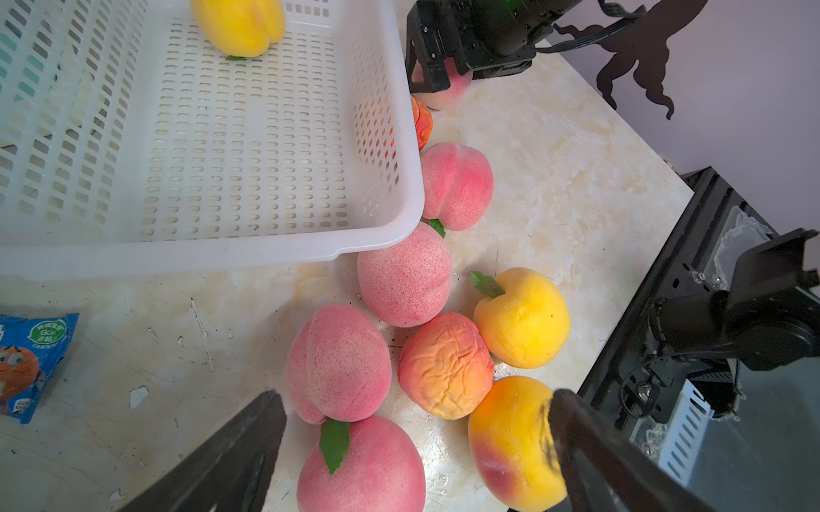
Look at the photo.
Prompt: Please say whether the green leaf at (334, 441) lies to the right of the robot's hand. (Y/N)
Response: N

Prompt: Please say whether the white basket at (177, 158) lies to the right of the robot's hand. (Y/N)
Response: N

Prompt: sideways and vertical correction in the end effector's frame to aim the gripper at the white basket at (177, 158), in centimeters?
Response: left by 21.4 centimeters, then up by 3.7 centimeters

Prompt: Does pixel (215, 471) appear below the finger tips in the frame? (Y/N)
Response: Y

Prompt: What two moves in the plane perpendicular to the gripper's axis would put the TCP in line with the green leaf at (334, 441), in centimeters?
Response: left by 4.7 centimeters, then down by 8.8 centimeters

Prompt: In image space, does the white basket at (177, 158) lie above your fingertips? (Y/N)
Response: Y

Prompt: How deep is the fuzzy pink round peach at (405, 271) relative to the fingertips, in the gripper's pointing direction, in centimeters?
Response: 11.3 centimeters

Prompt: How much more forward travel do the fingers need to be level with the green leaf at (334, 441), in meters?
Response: 0.041 meters

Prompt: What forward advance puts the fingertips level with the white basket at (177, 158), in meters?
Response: 0.204 meters

